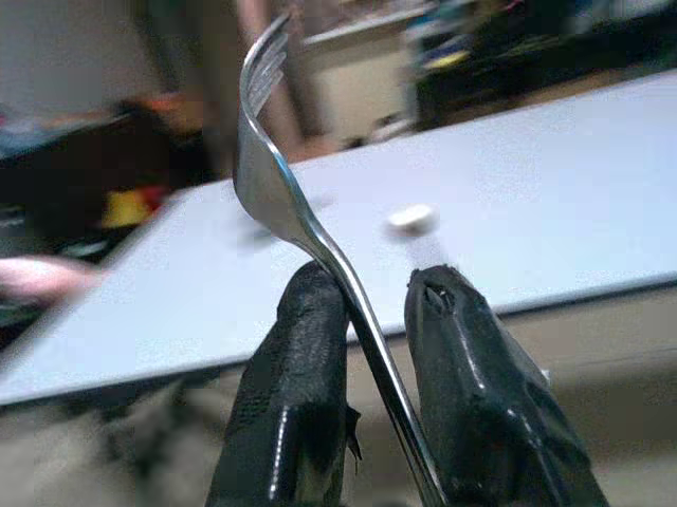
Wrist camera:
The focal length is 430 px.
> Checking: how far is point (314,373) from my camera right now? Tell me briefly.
The camera is 0.063m from point (314,373).
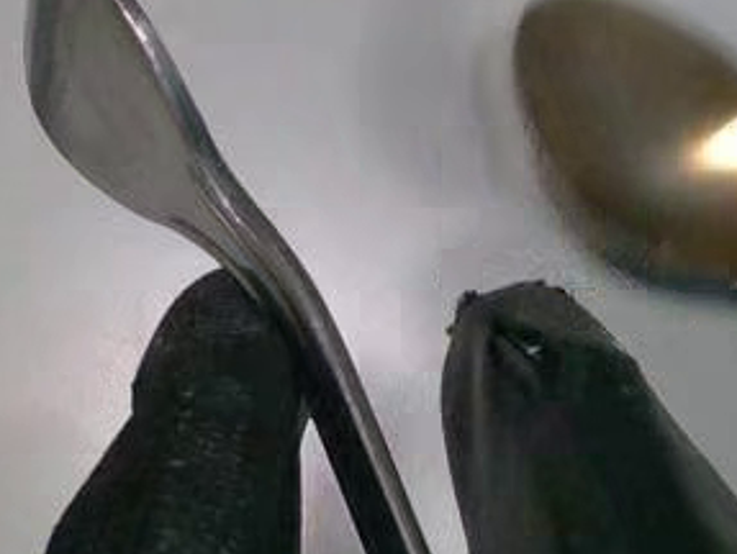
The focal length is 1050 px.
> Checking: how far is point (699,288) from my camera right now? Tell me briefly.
The camera is 0.167m from point (699,288).
